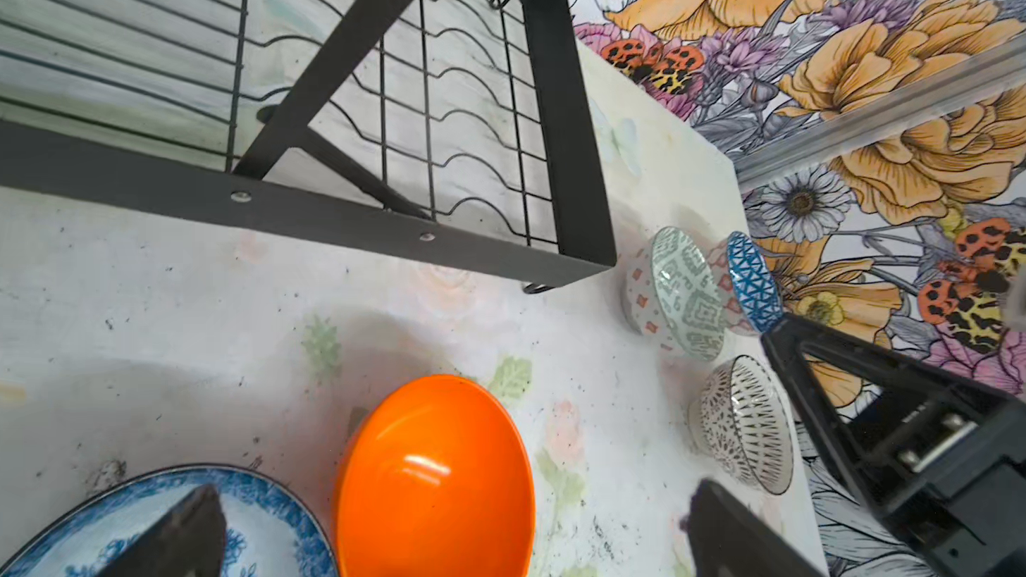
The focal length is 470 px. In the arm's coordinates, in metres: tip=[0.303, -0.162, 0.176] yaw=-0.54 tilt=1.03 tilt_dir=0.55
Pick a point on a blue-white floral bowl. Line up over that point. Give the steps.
Blue-white floral bowl: at (269, 568)
Where the gripper would land: (280, 487)
Offset right in the picture ≈ 0.009 m, ignoring height (the point only appears left of the landing spot because of the viewpoint)
Offset up in the picture ≈ -0.031 m
Picture right, in the arm's axes = (cos(yaw), sin(yaw)) = (cos(-0.54), sin(-0.54)) = (0.858, -0.514)
Picture up, in the arm's axes = (-sin(yaw), cos(yaw)) = (0.514, 0.858)
Move = offset right × picture right + offset up × picture up = 0.009 × (0.858, -0.514) + (-0.031) × (0.514, 0.858) = (-0.008, -0.031) m
New position = tip + move = (0.303, -0.162) + (-0.008, -0.031) = (0.295, -0.193) m
Distance to move = √((-0.008)² + (-0.031)²) = 0.032 m
Lined up before the move (within 0.02 m)? 0.032 ≥ 0.02, so no
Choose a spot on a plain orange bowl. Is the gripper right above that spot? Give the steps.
Plain orange bowl: at (435, 516)
Where the gripper would land: (280, 487)
Offset right in the picture ≈ 0.100 m
Offset up in the picture ≈ -0.019 m
Picture right, in the arm's axes = (cos(yaw), sin(yaw)) = (cos(-0.54), sin(-0.54)) = (0.858, -0.514)
Picture up, in the arm's axes = (-sin(yaw), cos(yaw)) = (0.514, 0.858)
Move = offset right × picture right + offset up × picture up = 0.100 × (0.858, -0.514) + (-0.019) × (0.514, 0.858) = (0.076, -0.068) m
New position = tip + move = (0.303, -0.162) + (0.076, -0.068) = (0.379, -0.230) m
Distance to move = √(0.076² + (-0.068)²) = 0.102 m
Lined up (within 0.02 m)? 0.102 ≥ 0.02, so no
